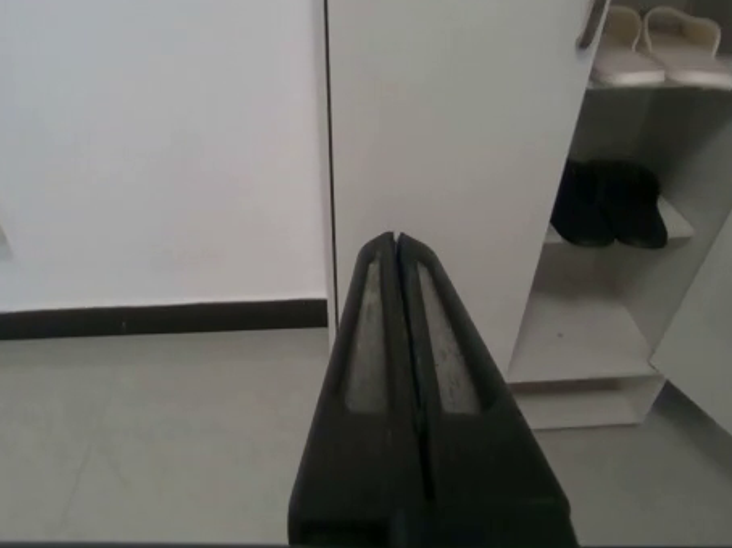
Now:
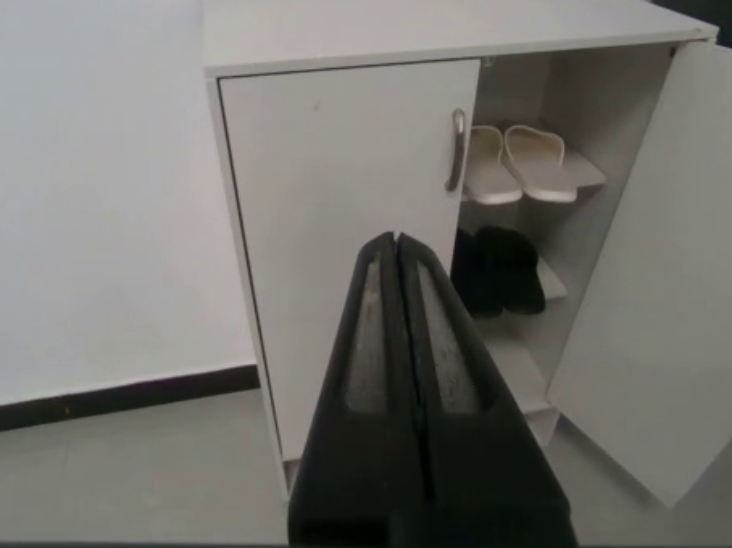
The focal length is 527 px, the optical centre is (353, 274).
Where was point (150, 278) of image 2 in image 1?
[221, 182]
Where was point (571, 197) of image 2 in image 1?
[731, 83]
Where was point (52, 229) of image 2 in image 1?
[127, 114]
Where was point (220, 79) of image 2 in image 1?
out of view
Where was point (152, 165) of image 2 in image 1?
[235, 47]
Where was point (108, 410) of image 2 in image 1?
[165, 330]
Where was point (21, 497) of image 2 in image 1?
[71, 403]
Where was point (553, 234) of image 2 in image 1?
[686, 159]
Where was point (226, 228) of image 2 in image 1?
[306, 131]
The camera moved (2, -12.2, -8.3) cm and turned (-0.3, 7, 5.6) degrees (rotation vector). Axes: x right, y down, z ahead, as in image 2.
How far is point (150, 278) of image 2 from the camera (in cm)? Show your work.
Same point in image 1: (221, 182)
Lens distortion: small
Without the rotation = (221, 182) rotated by (0.3, -7, -5.6) degrees = (141, 192)
Parallax in y = 192 - 278 = -86 px
Pixels from centre = 192 - 274 = -82 px
Depth = (focal length · move down - pixels from centre · move ahead) / parallax = (527 · (-12.2) - (-82) · (-8.3)) / (-86) = (-6429.4 - 680.6) / (-86) = -7110 / (-86) = 82.7 cm
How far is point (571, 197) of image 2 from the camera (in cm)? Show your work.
Same point in image 1: (731, 83)
Lens distortion: small
Without the rotation = (731, 83) rotated by (0.3, -7, -5.6) degrees = (623, 63)
Parallax in y = 63 - 197 = -134 px
Pixels from centre = 63 - 274 = -211 px
Depth = (focal length · move down - pixels from centre · move ahead) / parallax = (527 · (-12.2) - (-211) · (-8.3)) / (-134) = (-6429.4 - 1751.3) / (-134) = -8180.7 / (-134) = 61.0 cm
